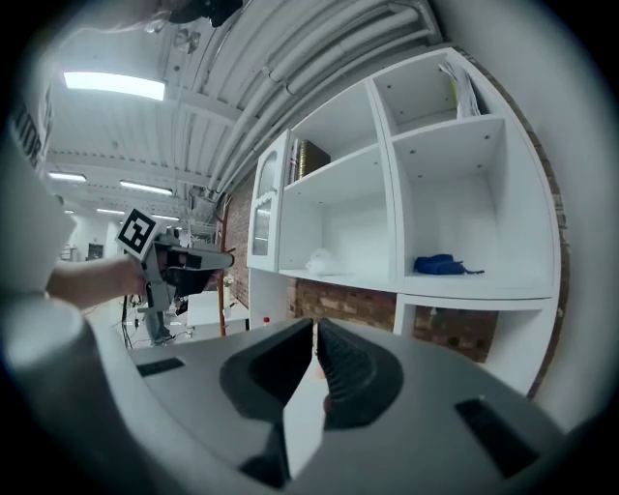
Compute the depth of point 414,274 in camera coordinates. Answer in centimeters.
About 27.8 cm

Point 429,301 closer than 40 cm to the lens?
Yes

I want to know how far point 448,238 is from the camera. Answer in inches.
About 13.5 in

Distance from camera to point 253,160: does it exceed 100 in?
No

